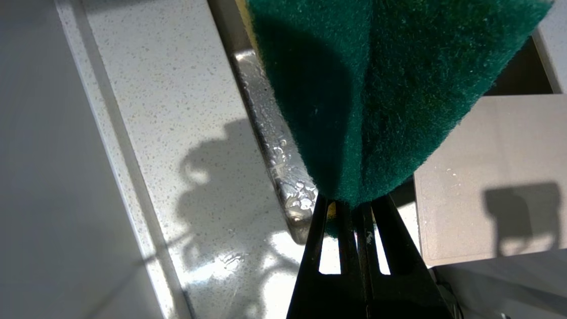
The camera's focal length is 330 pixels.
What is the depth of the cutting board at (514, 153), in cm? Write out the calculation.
True span ≈ 21.8 cm
Opposite edges: (507, 96), (528, 252)
Span in the image = √((528 − 507)² + (252 − 96)²) = 157 px
Depth = focal length × true span / span in the image = 330 × 21.8 / 157 = 45.8 cm
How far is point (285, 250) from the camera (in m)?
0.45
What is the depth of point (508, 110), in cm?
45.3
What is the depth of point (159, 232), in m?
0.41
